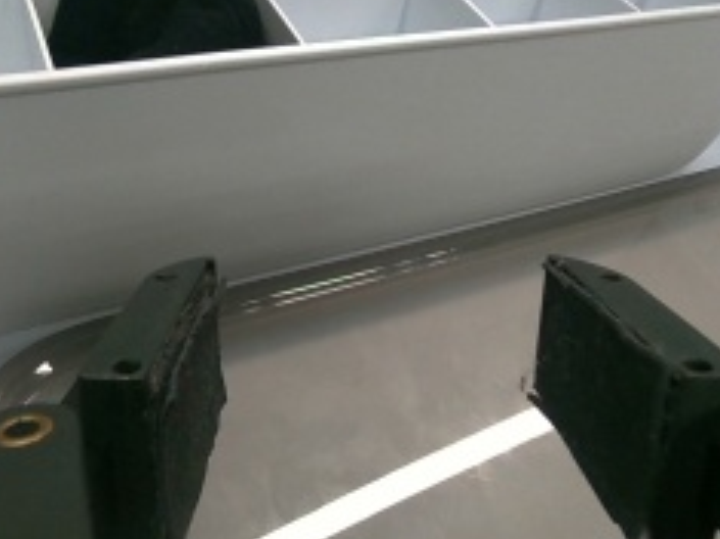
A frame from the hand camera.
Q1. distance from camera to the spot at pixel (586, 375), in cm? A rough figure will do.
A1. 9 centimeters

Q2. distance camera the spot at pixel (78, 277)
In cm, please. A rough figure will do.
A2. 15 centimeters

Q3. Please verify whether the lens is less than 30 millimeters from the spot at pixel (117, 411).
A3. No

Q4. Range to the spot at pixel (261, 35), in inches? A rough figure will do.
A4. 7 inches

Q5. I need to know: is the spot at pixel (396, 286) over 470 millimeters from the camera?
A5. No

